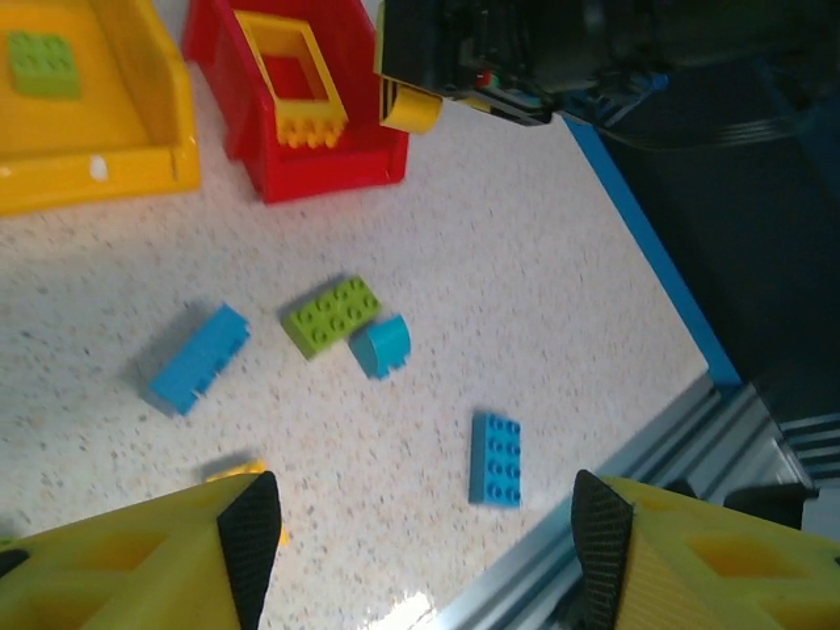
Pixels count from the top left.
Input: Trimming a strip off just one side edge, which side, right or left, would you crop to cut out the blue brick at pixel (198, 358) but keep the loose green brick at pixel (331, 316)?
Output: Left
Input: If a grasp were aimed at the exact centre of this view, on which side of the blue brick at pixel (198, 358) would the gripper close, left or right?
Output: Right
